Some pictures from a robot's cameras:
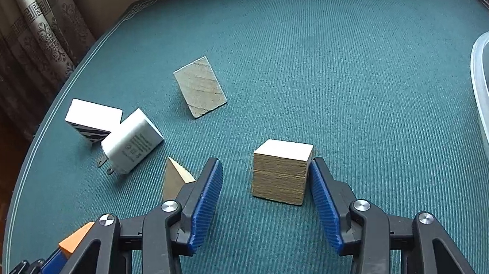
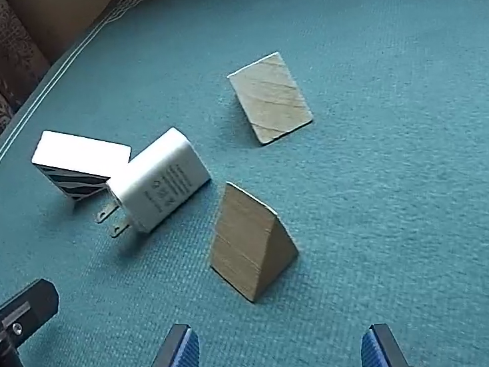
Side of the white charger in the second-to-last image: left.
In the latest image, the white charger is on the left.
